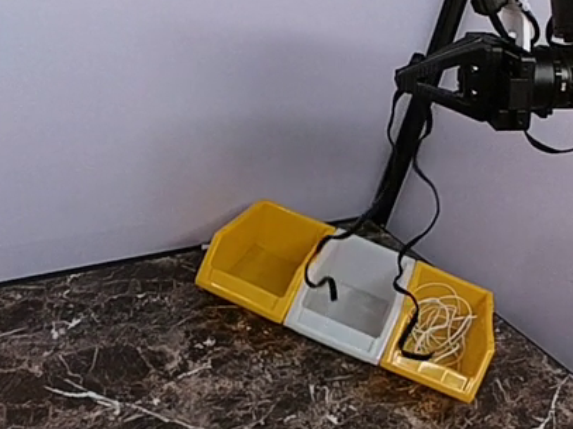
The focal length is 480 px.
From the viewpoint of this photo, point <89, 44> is 19.1 inches away.
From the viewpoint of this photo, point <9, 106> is 18.1 inches away.
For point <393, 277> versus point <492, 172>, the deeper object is point <492, 172>.
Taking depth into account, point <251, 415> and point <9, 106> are 16.4 inches apart.
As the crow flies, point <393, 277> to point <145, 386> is 14.7 inches.
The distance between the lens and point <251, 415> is 18.0 inches.
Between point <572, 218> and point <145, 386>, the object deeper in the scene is point <572, 218>.
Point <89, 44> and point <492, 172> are 26.2 inches apart.
